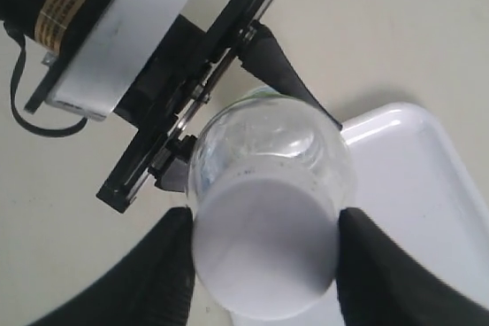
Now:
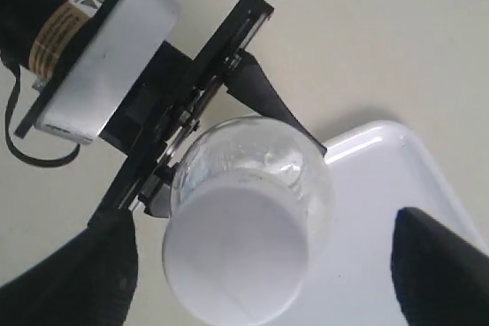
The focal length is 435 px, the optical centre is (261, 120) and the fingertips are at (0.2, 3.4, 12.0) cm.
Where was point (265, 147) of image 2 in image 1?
[285, 129]
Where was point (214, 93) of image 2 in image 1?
[227, 66]
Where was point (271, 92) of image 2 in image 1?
[287, 67]
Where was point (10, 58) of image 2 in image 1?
[14, 28]
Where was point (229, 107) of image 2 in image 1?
[240, 83]
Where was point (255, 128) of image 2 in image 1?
[274, 109]
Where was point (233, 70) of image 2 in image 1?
[247, 43]
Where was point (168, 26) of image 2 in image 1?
out of view
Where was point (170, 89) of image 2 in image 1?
[182, 63]
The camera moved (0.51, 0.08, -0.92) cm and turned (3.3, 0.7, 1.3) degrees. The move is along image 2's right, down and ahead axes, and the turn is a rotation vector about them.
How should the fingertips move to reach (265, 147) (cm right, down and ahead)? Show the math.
In image 1: (285, 129)
Lens distortion: small
With the camera's turn undone = (285, 129) rotated by (-3.3, -0.7, -1.3) degrees = (280, 154)
Shift in x = 280 - 265 = 15 px
Pixels from centre = 280 - 261 = 19 px
Depth = (focal length * move right - pixels from centre * move ahead) / shift = (435 * 0.51 - 19 * (-0.92)) / 15 = (221.85 - (-17.48)) / 15 = 239.33 / 15 = 16.0 cm
Right of the camera = (x - centre x) * depth / focal length = (265 - 261) * 16.0 / 435 = 0.1 cm
Down from the camera = (y - centre y) * depth / focal length = (147 - 120) * 16.0 / 435 = 1.0 cm
Offset = (right, down, depth) - fingertips = (0.1, 1.0, 16.0) - (0.2, 3.4, 12.0) = (-0.1, -2.4, 4.0) cm
Between the fingers? no
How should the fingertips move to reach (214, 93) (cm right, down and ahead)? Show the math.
In image 1: (227, 66)
Lens distortion: small
With the camera's turn undone = (227, 66) rotated by (-3.3, -0.7, -1.3) degrees = (221, 92)
Shift in x = 221 - 214 = 7 px, too small to triangulate
Depth ~ 25.1 cm
Right of the camera = (x - centre x) * depth / focal length = (214 - 261) * 25.1 / 435 = -2.7 cm
Down from the camera = (y - centre y) * depth / focal length = (93 - 120) * 25.1 / 435 = -1.6 cm
Offset = (right, down, depth) - fingertips = (-2.7, -1.6, 25.1) - (0.2, 3.4, 12.0) = (-2.9, -5.0, 13.1) cm
Between the fingers? no
